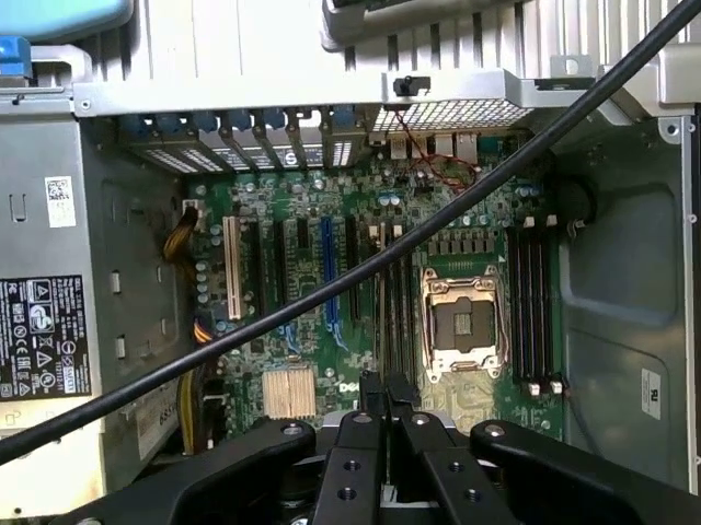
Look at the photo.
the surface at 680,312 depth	25cm.
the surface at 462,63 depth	40cm.
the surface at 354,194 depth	38cm.
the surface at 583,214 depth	35cm.
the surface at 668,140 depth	24cm.
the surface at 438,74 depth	23cm.
